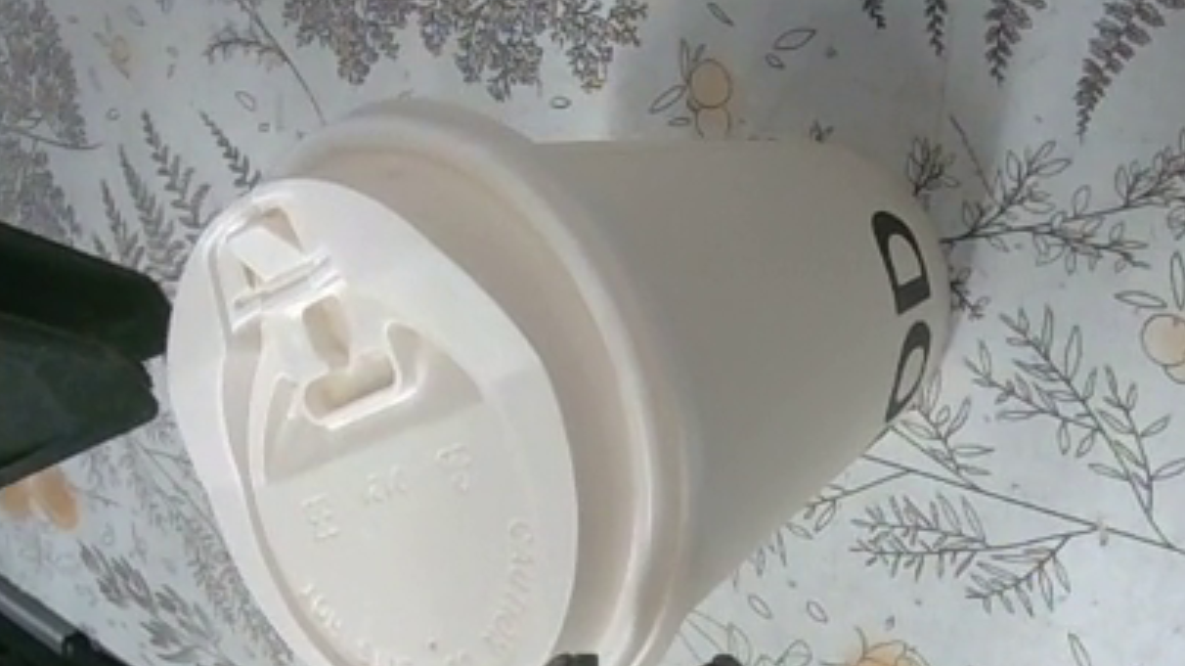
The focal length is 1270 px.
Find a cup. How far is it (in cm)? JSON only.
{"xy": [541, 356], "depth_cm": 14.6}
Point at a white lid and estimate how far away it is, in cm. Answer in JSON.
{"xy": [376, 435], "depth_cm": 17.0}
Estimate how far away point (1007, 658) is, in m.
0.267
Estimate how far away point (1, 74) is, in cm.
42.2
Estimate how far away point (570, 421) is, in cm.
14.8
